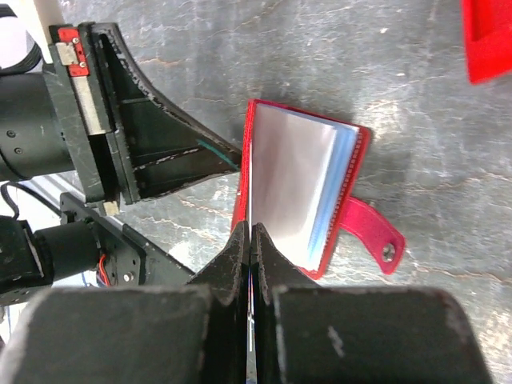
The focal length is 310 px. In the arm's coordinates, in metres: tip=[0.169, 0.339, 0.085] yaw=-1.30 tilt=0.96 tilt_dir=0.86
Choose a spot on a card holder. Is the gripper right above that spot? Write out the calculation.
Card holder: at (354, 216)
Going straight down, the gripper lands at: (311, 210)
Gap right in the picture ≈ 0.025 m
Gap up in the picture ≈ -0.002 m
Picture right, in the arm's axes = (cos(yaw), sin(yaw)) = (cos(-1.30), sin(-1.30)) = (0.267, -0.964)
Picture up, in the arm's axes = (-sin(yaw), cos(yaw)) = (0.964, 0.267)
Move = gap right · picture right + gap up · picture up = 0.025 · (0.267, -0.964) + (-0.002) · (0.964, 0.267) = (0.005, -0.025) m
Goal = tip + move = (0.169, 0.339) + (0.005, -0.025) = (0.174, 0.314) m
Length of the move = √(0.005² + (-0.025)²) = 0.025 m
Lined up (within 0.02 m)? 0.025 ≥ 0.02, so no
